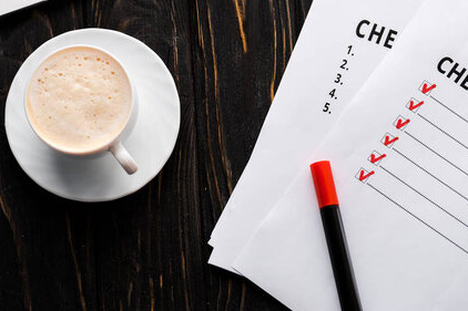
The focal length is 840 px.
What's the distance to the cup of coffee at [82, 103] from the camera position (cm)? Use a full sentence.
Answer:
Relative to the camera, the cup of coffee at [82, 103] sits at a depth of 64.5 centimetres.
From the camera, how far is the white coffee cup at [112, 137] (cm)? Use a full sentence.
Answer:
Relative to the camera, the white coffee cup at [112, 137] sits at a depth of 63.9 centimetres.
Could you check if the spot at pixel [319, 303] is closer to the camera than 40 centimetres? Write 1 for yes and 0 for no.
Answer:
0
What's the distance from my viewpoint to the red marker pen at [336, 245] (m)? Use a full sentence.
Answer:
The z-distance from the camera to the red marker pen at [336, 245] is 0.674 metres.
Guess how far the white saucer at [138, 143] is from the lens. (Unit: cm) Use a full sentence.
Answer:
The distance between the lens and the white saucer at [138, 143] is 68.1 centimetres.
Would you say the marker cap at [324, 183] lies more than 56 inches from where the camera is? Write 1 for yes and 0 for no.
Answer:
0
